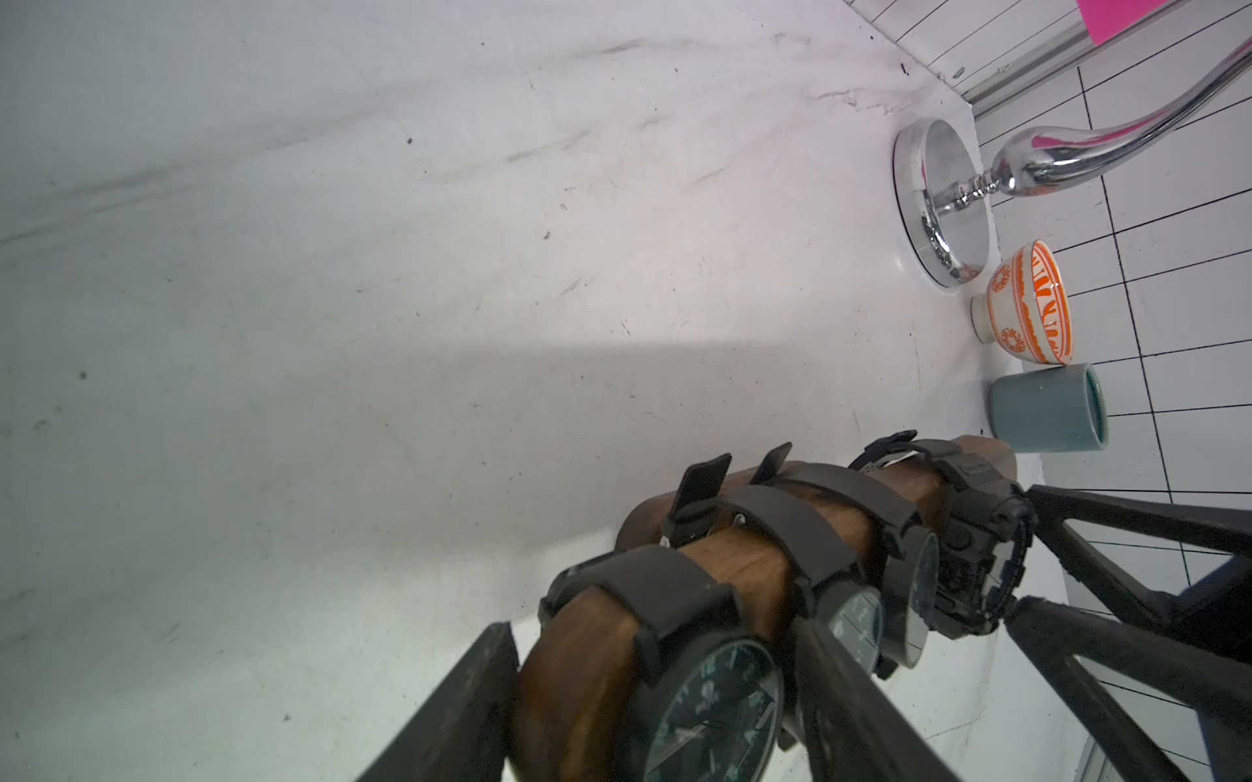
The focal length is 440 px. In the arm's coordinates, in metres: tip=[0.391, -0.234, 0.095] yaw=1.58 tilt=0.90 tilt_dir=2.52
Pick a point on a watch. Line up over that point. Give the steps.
Watch: at (698, 728)
Where the gripper would land: (647, 641)
Offset right in the image ~ -0.003 m
Offset up in the image ~ -0.008 m
Image right, in the arm's axes = (cos(yaw), sin(yaw)) = (cos(1.58), sin(1.58)) = (-0.009, 1.000)
Image up, in the arm's axes = (-sin(yaw), cos(yaw)) = (-1.000, -0.009)
Move = offset right * image right + offset up * image up = -0.003 * (-0.009, 1.000) + (-0.008) * (-1.000, -0.009) = (0.008, -0.003) m
Goal = tip + move = (0.391, -0.234) + (0.008, -0.003) = (0.399, -0.237) m
Distance to move = sqrt(0.008**2 + (-0.003)**2) = 0.009 m
Lined up before the move (within 0.02 m)? 0.009 < 0.02, so yes
